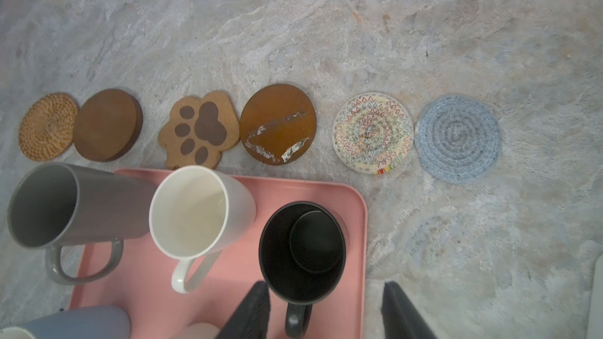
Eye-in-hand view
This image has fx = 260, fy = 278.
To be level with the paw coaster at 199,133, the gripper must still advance 0.28 m.
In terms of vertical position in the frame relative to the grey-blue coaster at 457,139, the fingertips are further down.
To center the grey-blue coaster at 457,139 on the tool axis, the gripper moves 0.16 m to the right and 0.05 m down.
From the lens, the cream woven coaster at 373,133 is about 0.35 m away.
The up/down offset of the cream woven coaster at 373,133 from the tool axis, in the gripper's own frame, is 0.05 m down.
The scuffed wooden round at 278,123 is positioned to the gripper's left.
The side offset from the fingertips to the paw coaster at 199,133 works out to 0.19 m to the left.
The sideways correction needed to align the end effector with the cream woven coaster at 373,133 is 0.06 m to the right.
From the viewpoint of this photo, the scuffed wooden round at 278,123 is 0.36 m away.
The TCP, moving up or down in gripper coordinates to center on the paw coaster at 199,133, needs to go 0.06 m down.
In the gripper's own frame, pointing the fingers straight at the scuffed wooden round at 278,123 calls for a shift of 0.07 m to the left and 0.04 m down.
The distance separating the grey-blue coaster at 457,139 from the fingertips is 0.29 m.
